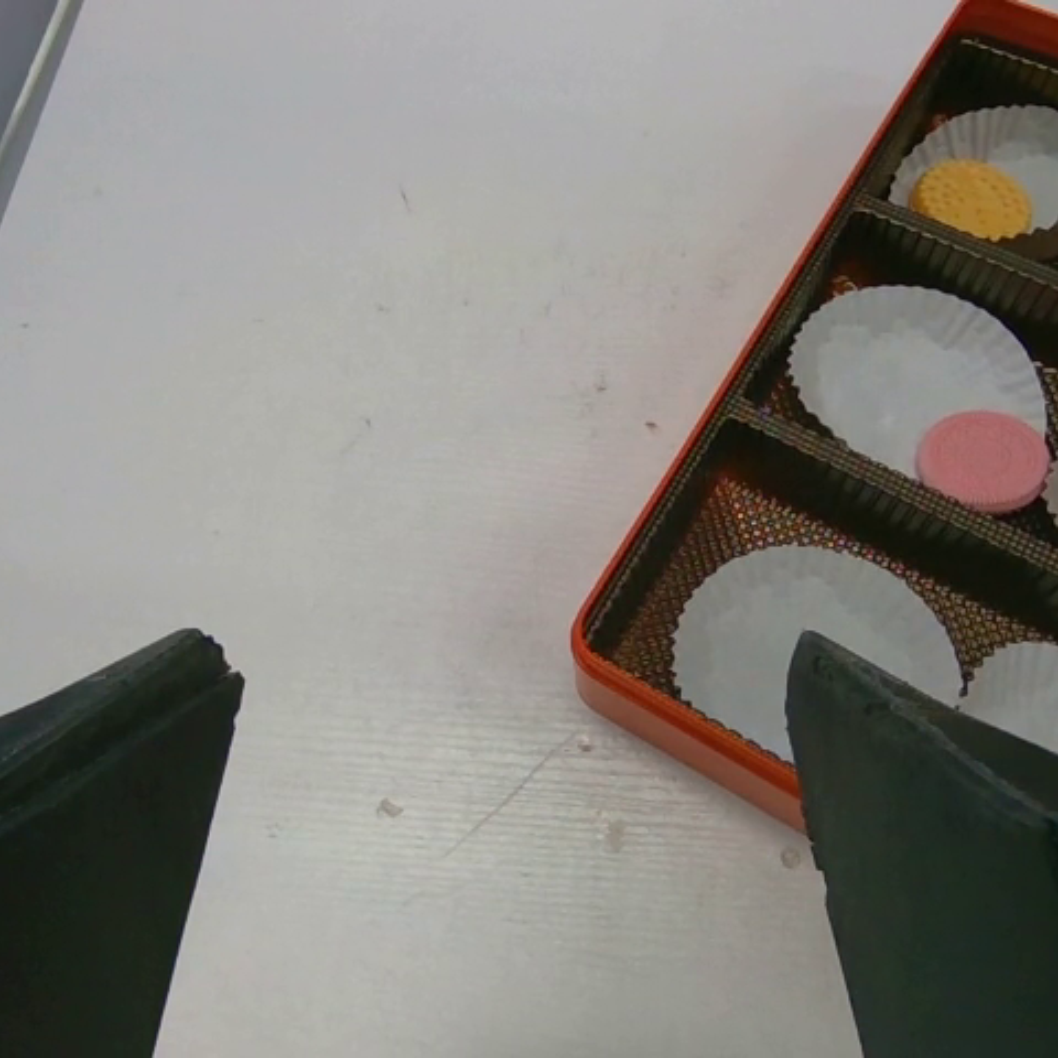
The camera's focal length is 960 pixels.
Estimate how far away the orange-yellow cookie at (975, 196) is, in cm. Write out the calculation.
True span ≈ 4.7 cm
Edge pixels: (923, 175), (1031, 220)
Span in the image = sqrt((1031 - 923)^2 + (220 - 175)^2) = 117 px
Distance from the camera = focal length * true span / span in the image = 960 * 4.7 / 117 = 38.6 cm
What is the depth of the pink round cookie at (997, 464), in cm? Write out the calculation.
True span ≈ 4.3 cm
Edge pixels: (929, 430), (1041, 486)
Span in the image = sqrt((1041 - 929)^2 + (486 - 430)^2) = 125 px
Distance from the camera = focal length * true span / span in the image = 960 * 4.3 / 125 = 33.0 cm
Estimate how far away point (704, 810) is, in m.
0.324
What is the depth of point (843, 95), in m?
0.441
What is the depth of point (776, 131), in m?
0.435
